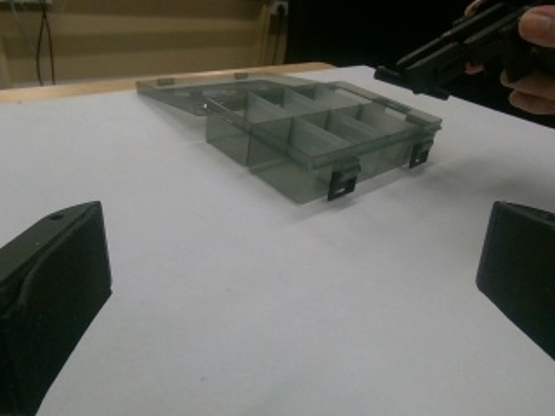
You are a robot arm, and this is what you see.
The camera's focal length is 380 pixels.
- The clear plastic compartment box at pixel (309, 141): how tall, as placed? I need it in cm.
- I'd say 4.4 cm.
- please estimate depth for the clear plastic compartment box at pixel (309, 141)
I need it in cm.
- 31.1 cm.
